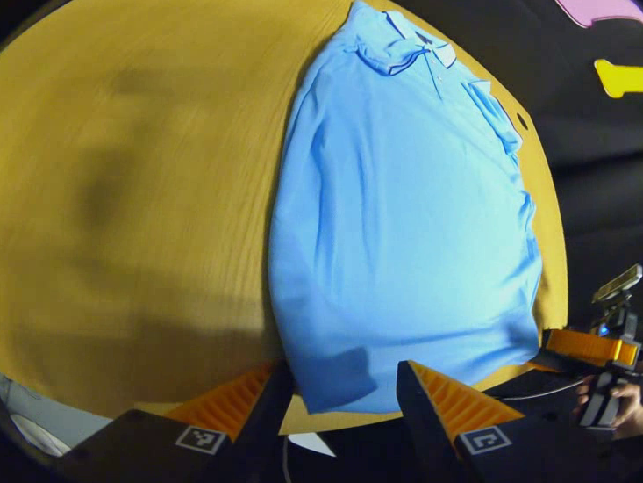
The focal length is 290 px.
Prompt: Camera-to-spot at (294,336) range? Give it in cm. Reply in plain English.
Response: 12.7 cm, roughly.

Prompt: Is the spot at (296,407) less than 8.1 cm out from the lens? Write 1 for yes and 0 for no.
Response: 0

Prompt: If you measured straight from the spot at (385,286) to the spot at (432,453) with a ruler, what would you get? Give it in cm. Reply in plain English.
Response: roughly 11.8 cm

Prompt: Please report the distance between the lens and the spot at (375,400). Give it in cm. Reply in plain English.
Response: Close to 14.6 cm.

